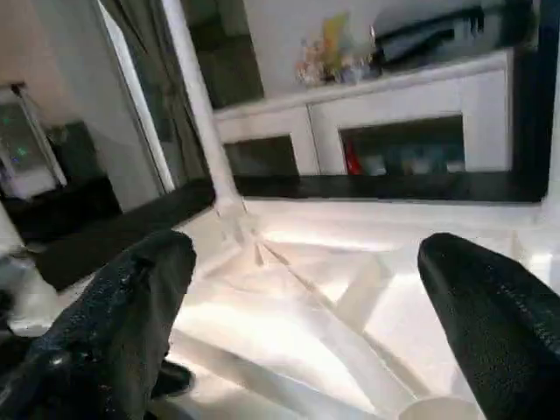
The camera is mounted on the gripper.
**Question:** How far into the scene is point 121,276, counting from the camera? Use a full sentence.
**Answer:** Seen from the camera, point 121,276 lies at a depth of 6.8 centimetres.

